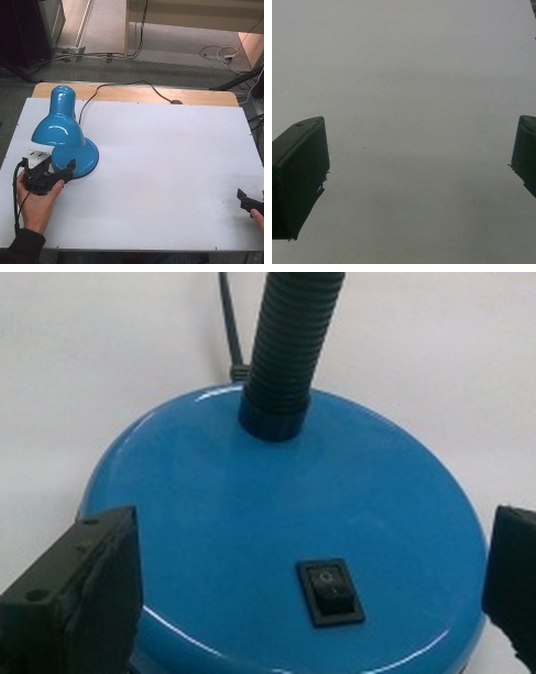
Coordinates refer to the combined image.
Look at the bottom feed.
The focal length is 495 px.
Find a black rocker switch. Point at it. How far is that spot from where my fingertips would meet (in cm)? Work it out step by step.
Where the fingertips would meet: pixel (307, 537), depth ≈ 11.2 cm
Black rocker switch: pixel (330, 593), depth ≈ 14.2 cm
Ahead = object depth − fingertip depth = 14.2 − 11.2 = 3.0 cm
Right of the fingertips ≈ 0.9 cm
Down from the fingertips ≈ 1.7 cm
Distance = √(ahead² + right² + down²) = √(3.0² + 0.9² + 1.7²) = 3.6 cm
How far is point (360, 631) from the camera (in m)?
0.138
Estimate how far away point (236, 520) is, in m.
0.156
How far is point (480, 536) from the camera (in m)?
0.170
